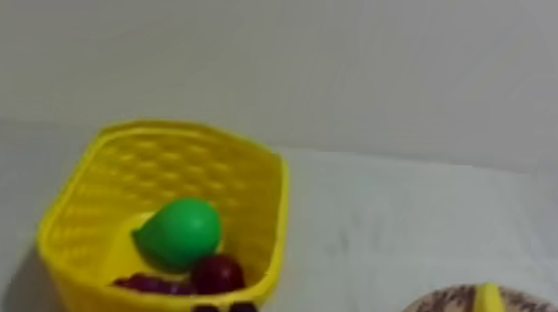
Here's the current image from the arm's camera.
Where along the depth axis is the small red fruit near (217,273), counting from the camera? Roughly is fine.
approx. 18 inches

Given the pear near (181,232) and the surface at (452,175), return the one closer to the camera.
the pear near (181,232)

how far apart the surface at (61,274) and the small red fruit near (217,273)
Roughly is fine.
approx. 6 inches

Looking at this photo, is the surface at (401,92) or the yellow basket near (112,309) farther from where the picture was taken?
the surface at (401,92)

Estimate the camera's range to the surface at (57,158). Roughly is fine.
approx. 25 inches

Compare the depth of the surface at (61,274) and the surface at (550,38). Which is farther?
the surface at (550,38)

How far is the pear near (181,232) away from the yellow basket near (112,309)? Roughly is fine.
approx. 6 inches

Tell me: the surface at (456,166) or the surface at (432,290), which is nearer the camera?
the surface at (432,290)

